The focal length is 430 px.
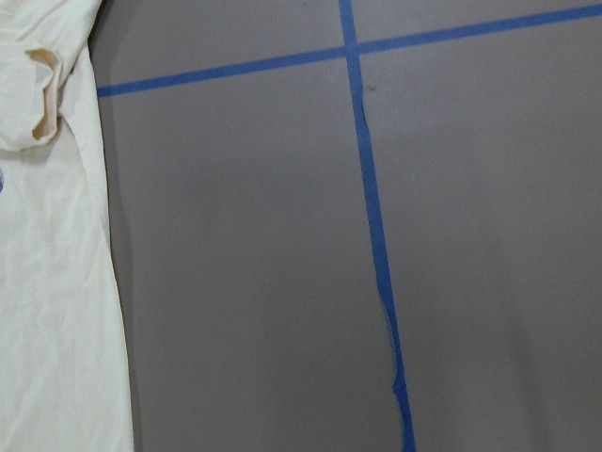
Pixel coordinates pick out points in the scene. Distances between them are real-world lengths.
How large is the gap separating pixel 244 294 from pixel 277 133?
0.126m

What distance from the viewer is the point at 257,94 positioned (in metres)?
0.350

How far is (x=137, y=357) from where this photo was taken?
311mm

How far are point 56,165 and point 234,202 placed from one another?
0.157 metres

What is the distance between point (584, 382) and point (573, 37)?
24.9cm

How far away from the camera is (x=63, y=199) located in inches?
13.74

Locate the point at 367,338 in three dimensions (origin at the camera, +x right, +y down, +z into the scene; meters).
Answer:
(0.044, 0.077, 0.294)

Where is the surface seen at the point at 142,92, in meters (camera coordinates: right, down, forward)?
(-0.134, -0.111, 0.365)

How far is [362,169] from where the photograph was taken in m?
0.323

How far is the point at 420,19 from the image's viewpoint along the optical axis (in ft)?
1.140

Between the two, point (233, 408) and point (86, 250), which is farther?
point (86, 250)

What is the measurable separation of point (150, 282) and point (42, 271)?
0.289 ft

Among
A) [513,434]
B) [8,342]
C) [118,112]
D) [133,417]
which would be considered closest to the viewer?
[513,434]

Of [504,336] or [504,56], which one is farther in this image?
[504,56]

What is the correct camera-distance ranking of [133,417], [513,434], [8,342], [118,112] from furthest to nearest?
[118,112] > [8,342] > [133,417] > [513,434]

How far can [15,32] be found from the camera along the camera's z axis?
1.312ft

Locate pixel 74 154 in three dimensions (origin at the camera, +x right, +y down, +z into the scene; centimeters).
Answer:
(-18.8, -5.8, 35.9)

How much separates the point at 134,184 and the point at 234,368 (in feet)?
0.536

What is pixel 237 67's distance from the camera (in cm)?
35.9

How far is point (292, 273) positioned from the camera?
0.312 meters

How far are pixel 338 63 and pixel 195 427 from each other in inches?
11.39

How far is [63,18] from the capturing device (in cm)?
39.2

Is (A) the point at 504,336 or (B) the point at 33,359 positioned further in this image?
(B) the point at 33,359
